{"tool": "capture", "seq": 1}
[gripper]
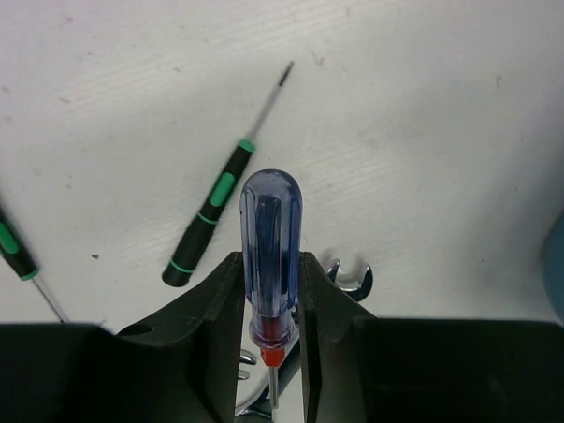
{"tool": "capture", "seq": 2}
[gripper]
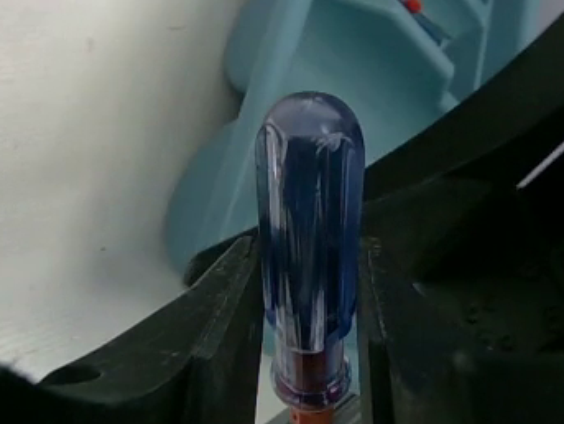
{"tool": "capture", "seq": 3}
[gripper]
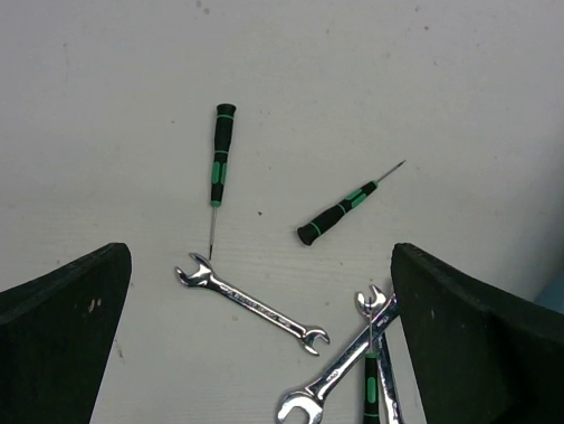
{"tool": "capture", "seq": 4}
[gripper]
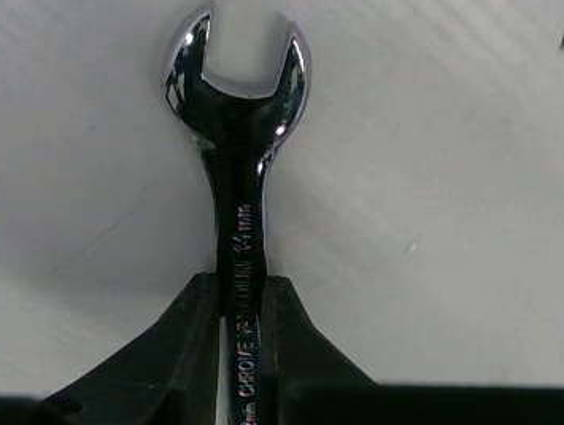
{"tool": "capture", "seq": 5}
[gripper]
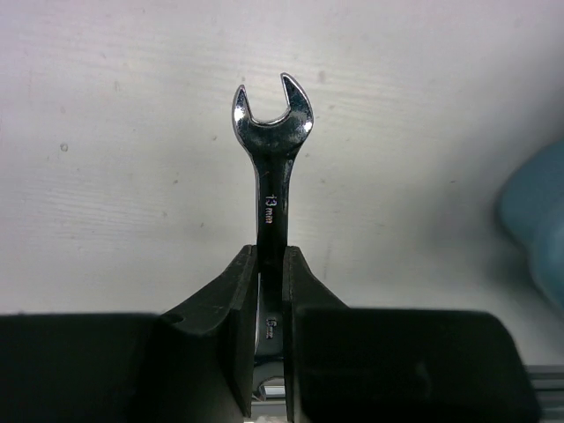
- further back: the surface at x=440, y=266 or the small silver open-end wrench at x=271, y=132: the surface at x=440, y=266
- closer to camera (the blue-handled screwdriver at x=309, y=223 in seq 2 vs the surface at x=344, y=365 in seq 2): the blue-handled screwdriver at x=309, y=223 in seq 2
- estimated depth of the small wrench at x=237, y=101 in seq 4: 122 millimeters
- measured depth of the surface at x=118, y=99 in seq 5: 201 millimeters
